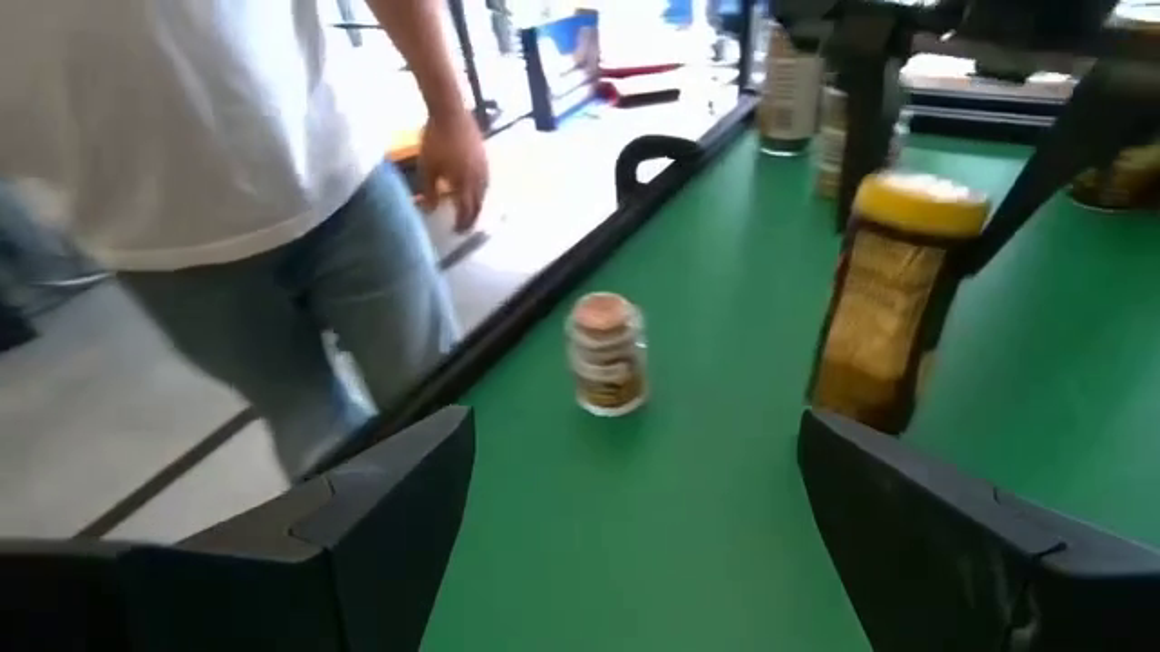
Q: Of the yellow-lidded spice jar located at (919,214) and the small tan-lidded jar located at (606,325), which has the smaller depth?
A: the yellow-lidded spice jar
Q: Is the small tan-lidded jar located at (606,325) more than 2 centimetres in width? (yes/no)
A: yes
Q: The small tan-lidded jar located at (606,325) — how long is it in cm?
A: about 6.7 centimetres
